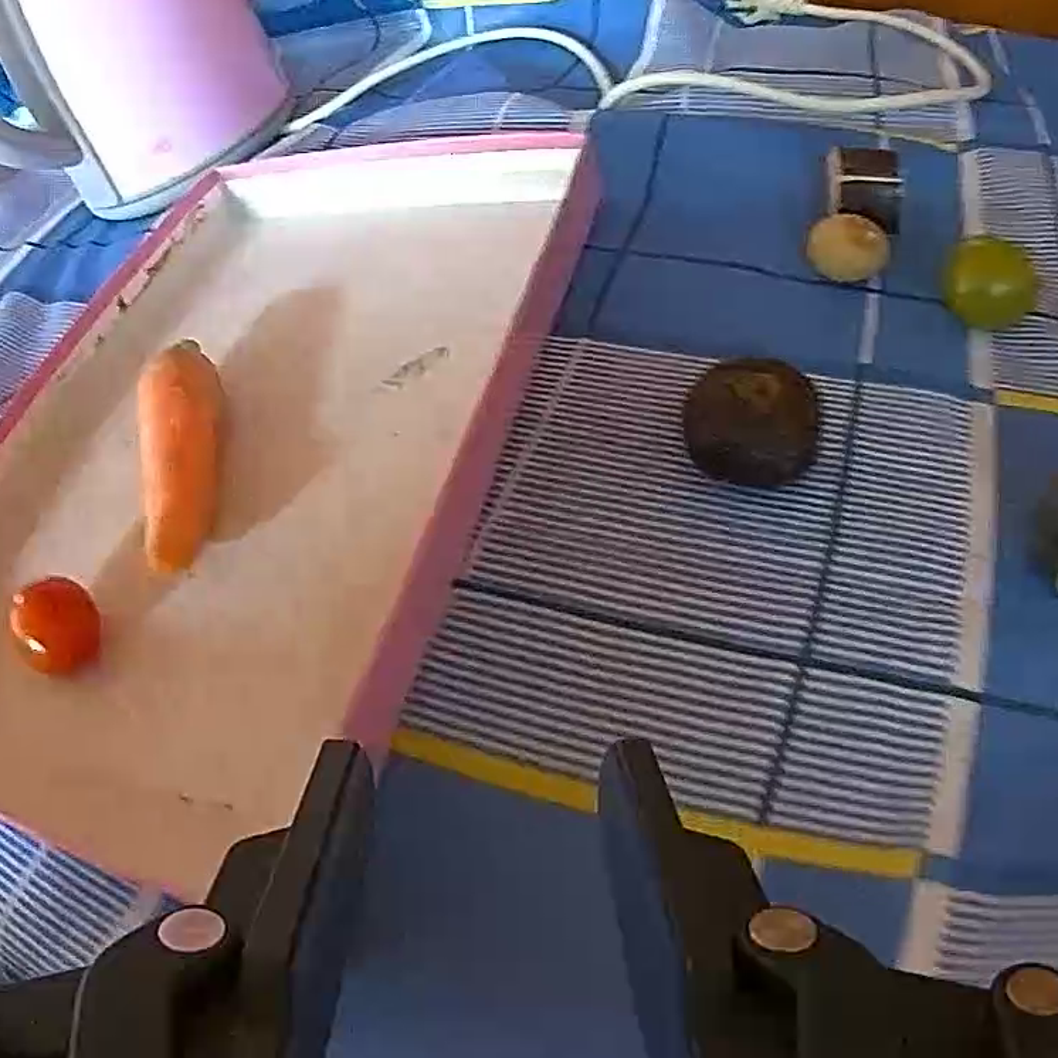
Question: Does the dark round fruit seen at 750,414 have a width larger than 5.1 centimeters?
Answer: No

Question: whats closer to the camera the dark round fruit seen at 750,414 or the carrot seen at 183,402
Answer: dark round fruit

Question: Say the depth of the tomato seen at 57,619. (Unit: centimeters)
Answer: 22.7

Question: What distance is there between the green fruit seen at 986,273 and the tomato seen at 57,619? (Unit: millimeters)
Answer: 305

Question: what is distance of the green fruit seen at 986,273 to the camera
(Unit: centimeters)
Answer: 24.1

